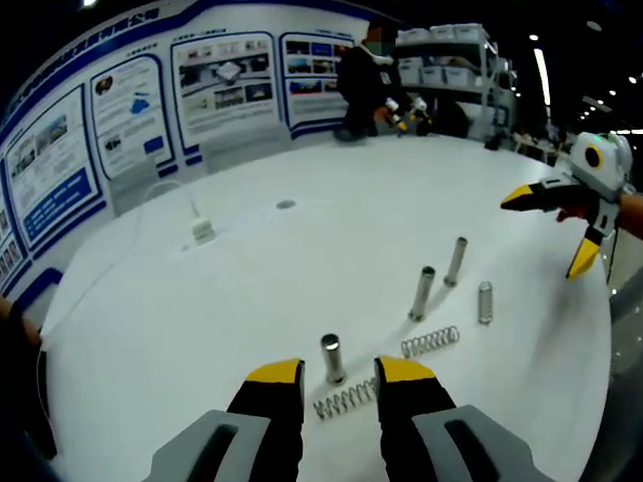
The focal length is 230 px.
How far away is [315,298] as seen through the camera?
0.233 metres

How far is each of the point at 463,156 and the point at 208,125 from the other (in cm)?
186.9

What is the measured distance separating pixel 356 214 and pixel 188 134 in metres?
1.854

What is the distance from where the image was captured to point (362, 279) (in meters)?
0.249

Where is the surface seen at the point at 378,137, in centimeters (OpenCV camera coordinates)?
(32.3, -60.1, 120.6)

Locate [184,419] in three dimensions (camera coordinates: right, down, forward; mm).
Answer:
(-119, 146, 121)

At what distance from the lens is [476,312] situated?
0.185 m

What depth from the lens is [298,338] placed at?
0.192m

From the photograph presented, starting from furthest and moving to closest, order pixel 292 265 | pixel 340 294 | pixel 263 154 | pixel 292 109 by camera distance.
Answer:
pixel 292 109, pixel 263 154, pixel 292 265, pixel 340 294

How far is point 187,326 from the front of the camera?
20.9 cm

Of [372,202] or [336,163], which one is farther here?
[336,163]

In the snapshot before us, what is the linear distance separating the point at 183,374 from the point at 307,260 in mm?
198

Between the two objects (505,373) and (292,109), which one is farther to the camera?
(292,109)

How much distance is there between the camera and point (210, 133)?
64.89 inches

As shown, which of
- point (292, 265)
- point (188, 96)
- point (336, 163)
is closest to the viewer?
point (292, 265)

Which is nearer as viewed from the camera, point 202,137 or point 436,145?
point 436,145

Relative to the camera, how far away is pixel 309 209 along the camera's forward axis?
41.9 centimetres

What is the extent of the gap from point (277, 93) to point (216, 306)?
2.170 metres

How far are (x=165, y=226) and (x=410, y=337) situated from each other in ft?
1.759

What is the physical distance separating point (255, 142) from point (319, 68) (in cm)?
166.3

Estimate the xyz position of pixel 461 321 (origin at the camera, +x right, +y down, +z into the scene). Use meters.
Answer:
(0.135, 0.077, 0.181)

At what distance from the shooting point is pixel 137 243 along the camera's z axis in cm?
40.1

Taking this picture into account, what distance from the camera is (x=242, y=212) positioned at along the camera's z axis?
1.463 feet
